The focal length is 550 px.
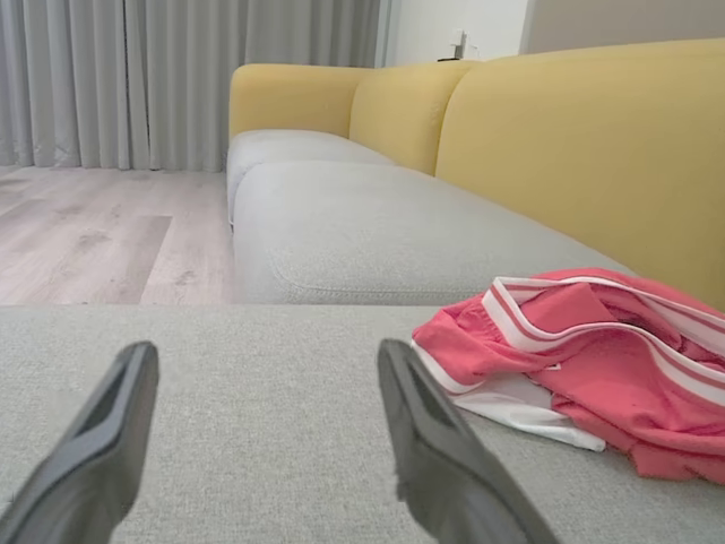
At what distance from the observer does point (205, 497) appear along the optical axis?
0.820 ft

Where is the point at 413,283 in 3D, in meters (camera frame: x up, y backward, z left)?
(-0.015, -0.727, -0.062)

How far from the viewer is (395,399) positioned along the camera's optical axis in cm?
10.0

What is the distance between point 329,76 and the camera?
2882mm

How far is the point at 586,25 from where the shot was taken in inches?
65.18

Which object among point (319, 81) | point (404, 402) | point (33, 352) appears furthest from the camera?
point (319, 81)

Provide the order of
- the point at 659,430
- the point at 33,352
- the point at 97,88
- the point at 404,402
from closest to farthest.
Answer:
the point at 404,402
the point at 659,430
the point at 33,352
the point at 97,88

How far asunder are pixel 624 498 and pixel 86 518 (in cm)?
29.4

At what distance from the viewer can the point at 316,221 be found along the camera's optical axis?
92.0 centimetres

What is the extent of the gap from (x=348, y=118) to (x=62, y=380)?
2725 mm

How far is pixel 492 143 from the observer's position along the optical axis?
1460 mm

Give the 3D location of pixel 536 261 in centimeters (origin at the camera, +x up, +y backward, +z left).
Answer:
(1.2, -82.1, -23.7)

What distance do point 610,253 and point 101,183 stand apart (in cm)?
278.6

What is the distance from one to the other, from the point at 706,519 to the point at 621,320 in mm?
115

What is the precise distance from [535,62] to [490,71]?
20.9 cm

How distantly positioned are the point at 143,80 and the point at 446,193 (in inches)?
112.88

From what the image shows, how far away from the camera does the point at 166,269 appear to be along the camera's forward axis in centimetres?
169.6

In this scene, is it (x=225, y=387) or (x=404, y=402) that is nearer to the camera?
(x=404, y=402)

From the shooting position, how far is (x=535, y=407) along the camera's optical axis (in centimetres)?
33.7

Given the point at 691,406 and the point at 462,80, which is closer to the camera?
the point at 691,406

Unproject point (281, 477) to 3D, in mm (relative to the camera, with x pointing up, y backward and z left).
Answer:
(-105, -271, 41)

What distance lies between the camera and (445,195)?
1243 millimetres

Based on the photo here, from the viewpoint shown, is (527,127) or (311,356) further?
(527,127)
